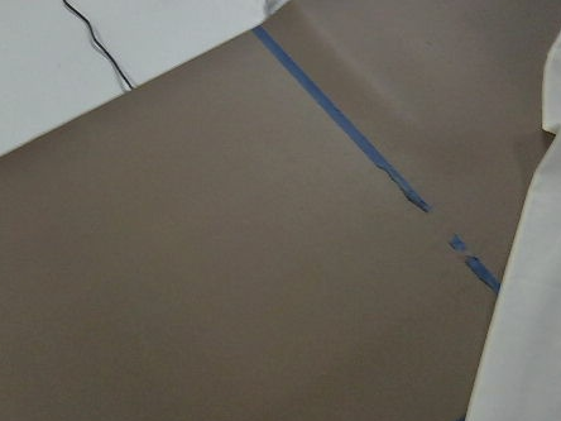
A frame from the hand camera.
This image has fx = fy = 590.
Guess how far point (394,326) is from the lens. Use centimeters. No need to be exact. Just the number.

43

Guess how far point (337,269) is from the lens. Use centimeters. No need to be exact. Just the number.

46

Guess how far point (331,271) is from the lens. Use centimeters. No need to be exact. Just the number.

45

